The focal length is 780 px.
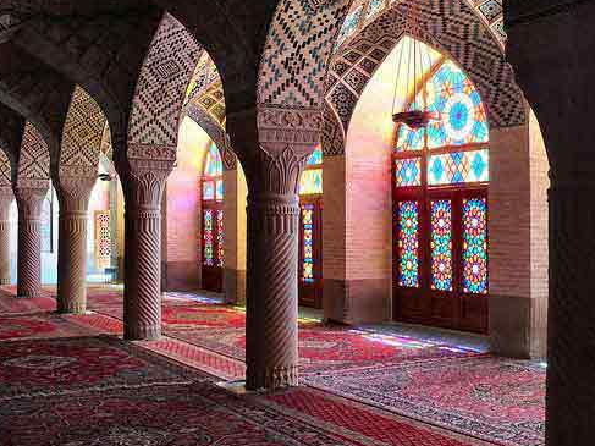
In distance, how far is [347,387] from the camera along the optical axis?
6921 millimetres

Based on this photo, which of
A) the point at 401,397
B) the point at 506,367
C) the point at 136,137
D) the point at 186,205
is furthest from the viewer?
the point at 186,205

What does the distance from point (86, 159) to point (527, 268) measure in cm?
757

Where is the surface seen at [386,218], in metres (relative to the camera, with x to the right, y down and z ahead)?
(1.36, -0.08, 11.82)

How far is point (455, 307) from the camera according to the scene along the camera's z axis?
35.1 feet

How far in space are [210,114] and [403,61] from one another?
4.69 m

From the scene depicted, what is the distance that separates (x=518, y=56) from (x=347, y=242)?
773 cm

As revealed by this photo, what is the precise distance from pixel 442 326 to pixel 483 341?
116cm

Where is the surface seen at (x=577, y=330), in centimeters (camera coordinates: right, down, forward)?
(129, 50, 357)

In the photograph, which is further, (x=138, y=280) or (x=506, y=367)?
(x=138, y=280)

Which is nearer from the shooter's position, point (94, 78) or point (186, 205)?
point (94, 78)

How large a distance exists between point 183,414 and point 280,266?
58.0 inches

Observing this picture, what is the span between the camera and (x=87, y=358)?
8.49 metres

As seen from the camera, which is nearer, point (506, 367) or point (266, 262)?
point (266, 262)

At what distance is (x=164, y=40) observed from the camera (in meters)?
9.03

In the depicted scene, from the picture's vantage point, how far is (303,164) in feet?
22.3

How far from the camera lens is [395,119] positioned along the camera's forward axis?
8.83m

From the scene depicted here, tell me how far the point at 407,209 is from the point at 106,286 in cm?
984

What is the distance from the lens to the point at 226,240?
49.1ft

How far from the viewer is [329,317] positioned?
11.8 metres

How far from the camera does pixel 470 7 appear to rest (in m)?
8.43

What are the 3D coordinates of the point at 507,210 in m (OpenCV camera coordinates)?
(2.40, -0.14, 8.80)

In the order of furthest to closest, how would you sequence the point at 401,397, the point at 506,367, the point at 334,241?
the point at 334,241 → the point at 506,367 → the point at 401,397
